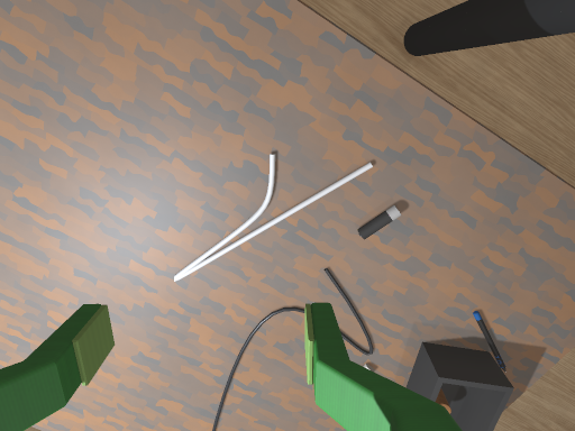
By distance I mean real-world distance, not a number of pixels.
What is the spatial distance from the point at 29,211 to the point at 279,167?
297 millimetres

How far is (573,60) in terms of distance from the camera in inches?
42.73

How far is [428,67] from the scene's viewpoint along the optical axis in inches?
43.40

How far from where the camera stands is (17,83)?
0.384 m

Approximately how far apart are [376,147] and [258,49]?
157 millimetres

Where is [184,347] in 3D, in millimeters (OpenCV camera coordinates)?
(-138, 177, 499)

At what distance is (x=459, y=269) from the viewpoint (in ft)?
1.471

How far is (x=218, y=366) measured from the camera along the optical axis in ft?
1.671

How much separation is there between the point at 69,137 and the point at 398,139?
0.354m

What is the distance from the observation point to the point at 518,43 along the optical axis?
1.073m

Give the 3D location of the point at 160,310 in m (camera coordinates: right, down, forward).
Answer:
(-0.164, 0.122, 0.479)

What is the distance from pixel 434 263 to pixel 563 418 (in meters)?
1.700

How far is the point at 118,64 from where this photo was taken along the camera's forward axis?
1.232 feet

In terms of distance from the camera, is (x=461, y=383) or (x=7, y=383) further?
(x=461, y=383)

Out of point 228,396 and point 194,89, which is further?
point 228,396

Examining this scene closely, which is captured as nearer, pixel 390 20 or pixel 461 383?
pixel 461 383

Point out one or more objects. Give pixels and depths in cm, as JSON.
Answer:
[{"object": "battery", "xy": [379, 222], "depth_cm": 41.4}, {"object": "bin", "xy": [463, 372], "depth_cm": 44.5}, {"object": "pen", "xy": [490, 340], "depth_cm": 47.5}]

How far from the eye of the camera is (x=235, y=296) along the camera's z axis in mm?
469
